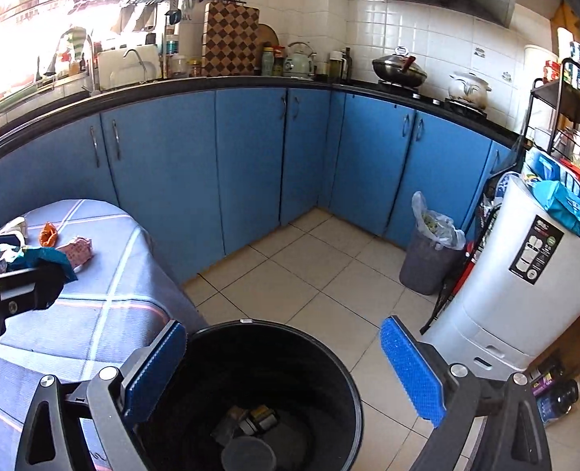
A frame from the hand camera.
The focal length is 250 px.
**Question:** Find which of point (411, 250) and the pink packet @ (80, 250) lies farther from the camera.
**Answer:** Point (411, 250).

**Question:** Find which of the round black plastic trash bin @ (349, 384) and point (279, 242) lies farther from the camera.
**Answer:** Point (279, 242).

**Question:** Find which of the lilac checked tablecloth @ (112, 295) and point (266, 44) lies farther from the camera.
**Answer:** Point (266, 44).

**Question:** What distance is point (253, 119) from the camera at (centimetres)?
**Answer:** 85.2 cm.

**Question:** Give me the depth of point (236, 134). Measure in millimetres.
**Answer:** 828 mm.

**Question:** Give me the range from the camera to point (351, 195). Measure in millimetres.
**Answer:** 1336 mm.

